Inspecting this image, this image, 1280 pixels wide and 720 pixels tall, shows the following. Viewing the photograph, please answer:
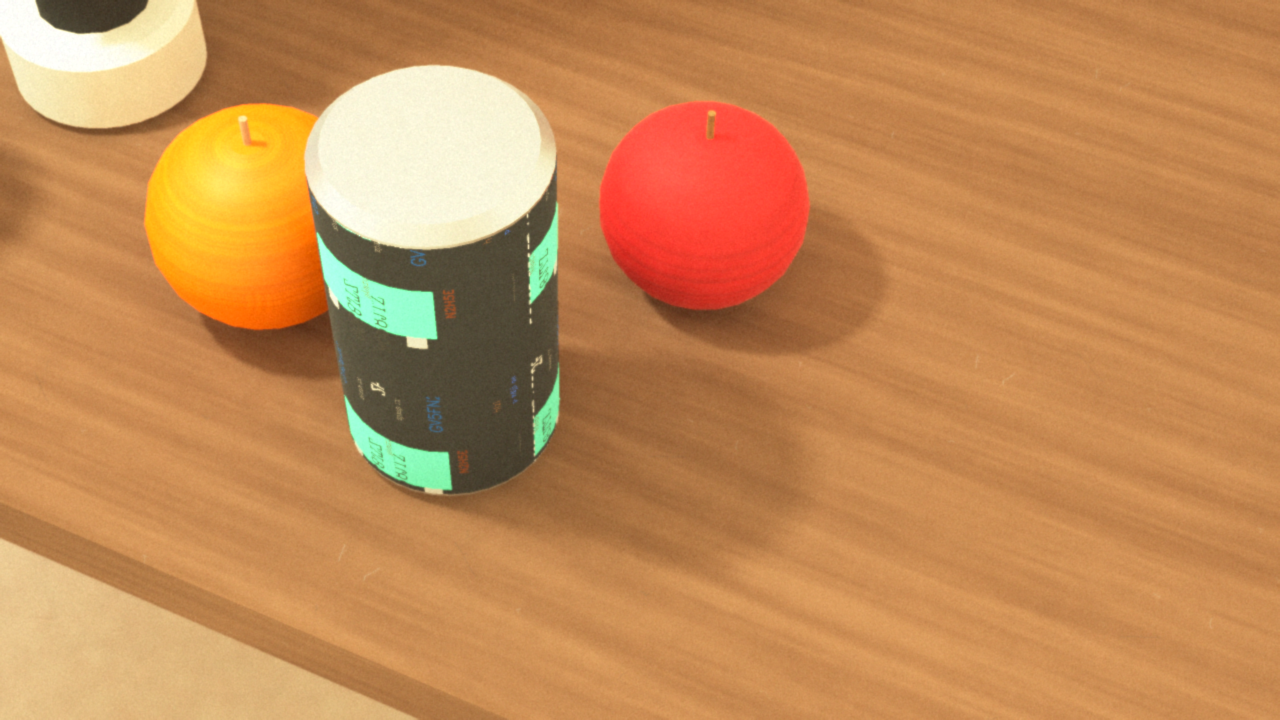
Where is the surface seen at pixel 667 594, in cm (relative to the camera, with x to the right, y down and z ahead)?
(0.8, 6.9, 52.5)

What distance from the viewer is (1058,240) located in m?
0.615

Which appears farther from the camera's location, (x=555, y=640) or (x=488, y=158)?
(x=555, y=640)

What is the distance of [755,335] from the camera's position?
58.5 cm

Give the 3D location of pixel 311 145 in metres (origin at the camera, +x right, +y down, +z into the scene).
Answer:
(-0.086, -0.056, 0.466)

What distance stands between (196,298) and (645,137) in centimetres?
14.8

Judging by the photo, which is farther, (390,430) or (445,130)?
(390,430)

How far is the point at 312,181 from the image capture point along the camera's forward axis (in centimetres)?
46.0

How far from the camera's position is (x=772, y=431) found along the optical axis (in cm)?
56.2

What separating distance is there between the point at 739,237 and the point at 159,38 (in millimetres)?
221

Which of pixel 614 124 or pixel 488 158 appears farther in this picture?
pixel 614 124

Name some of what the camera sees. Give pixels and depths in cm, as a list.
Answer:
- can (440, 274): 45.7 cm

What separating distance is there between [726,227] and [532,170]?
0.101 m

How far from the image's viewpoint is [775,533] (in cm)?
53.9

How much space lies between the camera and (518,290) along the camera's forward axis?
47.7 centimetres

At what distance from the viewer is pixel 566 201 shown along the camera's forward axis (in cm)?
61.9

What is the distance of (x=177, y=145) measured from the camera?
54.8 centimetres

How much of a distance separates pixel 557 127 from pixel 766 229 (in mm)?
122
